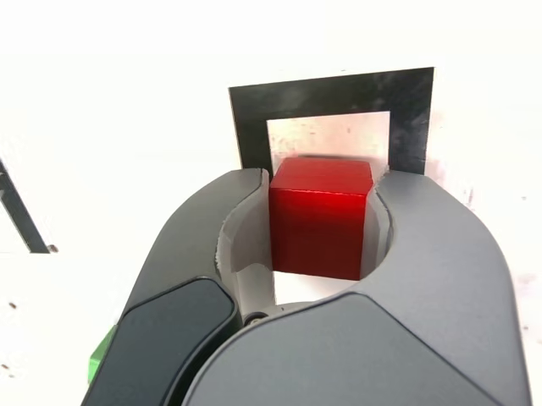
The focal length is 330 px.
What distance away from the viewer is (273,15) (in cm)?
15.0

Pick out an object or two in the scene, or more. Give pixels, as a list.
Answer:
- red cube (320, 216)

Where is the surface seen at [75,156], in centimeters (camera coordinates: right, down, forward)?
(-12.3, -3.0, 20.9)

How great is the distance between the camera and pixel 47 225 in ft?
0.80

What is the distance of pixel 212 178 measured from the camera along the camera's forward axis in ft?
0.65

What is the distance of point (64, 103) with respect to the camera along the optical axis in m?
0.19

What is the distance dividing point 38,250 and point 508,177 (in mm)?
321

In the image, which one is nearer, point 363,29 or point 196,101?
point 363,29

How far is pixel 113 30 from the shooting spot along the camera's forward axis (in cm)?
16.7

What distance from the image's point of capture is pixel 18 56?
0.18 meters

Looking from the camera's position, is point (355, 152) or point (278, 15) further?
point (355, 152)

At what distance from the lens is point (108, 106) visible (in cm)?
18.8

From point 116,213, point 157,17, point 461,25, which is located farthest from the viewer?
point 116,213

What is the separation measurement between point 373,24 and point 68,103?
17.2 centimetres

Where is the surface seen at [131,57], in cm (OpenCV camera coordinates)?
(-7.2, -7.6, 17.2)

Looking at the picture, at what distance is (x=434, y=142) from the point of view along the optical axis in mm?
161

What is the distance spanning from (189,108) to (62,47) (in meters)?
0.08

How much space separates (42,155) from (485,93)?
0.836 feet
